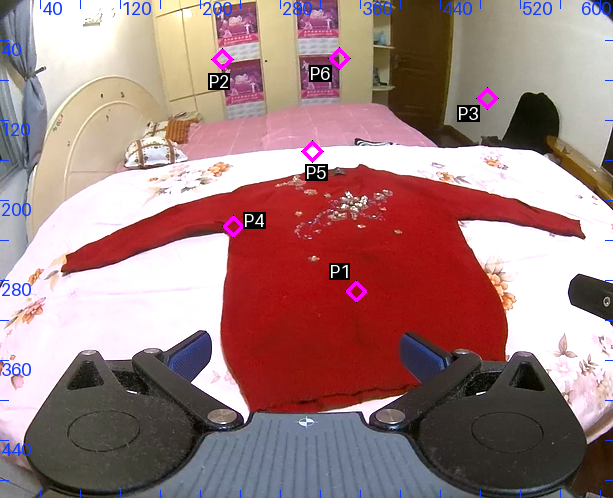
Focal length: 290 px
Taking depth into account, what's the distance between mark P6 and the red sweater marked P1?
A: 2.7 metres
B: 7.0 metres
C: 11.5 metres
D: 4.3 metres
A

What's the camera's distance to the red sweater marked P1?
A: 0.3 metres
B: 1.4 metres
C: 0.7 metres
A

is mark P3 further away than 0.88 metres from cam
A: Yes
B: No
A

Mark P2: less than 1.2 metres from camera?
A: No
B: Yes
A

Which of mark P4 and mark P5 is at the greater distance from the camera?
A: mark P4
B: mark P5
B

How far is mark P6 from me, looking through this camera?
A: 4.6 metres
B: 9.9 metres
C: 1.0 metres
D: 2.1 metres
D

